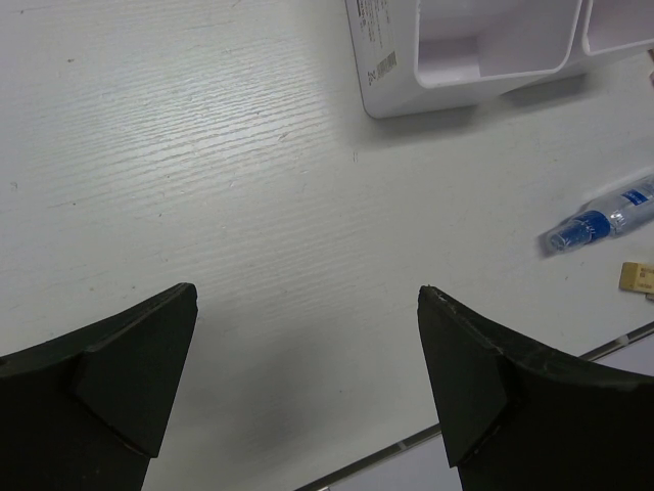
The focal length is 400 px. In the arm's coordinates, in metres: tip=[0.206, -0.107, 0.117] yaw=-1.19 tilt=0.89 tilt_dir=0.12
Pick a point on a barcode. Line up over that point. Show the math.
Barcode: pixel (389, 63)
Where the gripper would land: (261, 270)
Error right in the picture ≈ 0.061 m
Error up in the picture ≈ 0.112 m
Picture right, in the arm's axes = (cos(yaw), sin(yaw)) = (cos(-1.19), sin(-1.19)) = (0.372, -0.928)
Picture up, in the arm's axes = (-sin(yaw), cos(yaw)) = (0.928, 0.372)
Move = error right · picture right + error up · picture up = 0.061 · (0.372, -0.928) + 0.112 · (0.928, 0.372) = (0.127, -0.015) m
Goal = tip + move = (0.206, -0.107) + (0.127, -0.015) = (0.333, -0.122) m
Distance to move = √(0.127² + (-0.015)²) = 0.128 m
Lined up before moving (within 0.02 m)? 0.128 ≥ 0.02, so no
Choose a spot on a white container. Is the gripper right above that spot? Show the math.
White container: pixel (430, 55)
Where the gripper would land: (261, 270)
Error right in the picture ≈ 0.115 m
Error up in the picture ≈ 0.144 m
Picture right, in the arm's axes = (cos(yaw), sin(yaw)) = (cos(-1.19), sin(-1.19)) = (0.372, -0.928)
Picture up, in the arm's axes = (-sin(yaw), cos(yaw)) = (0.928, 0.372)
Move = error right · picture right + error up · picture up = 0.115 · (0.372, -0.928) + 0.144 · (0.928, 0.372) = (0.176, -0.053) m
Goal = tip + move = (0.206, -0.107) + (0.176, -0.053) = (0.382, -0.160) m
Distance to move = √(0.176² + (-0.053)²) = 0.184 m
Lined up (within 0.02 m)? 0.184 ≥ 0.02, so no
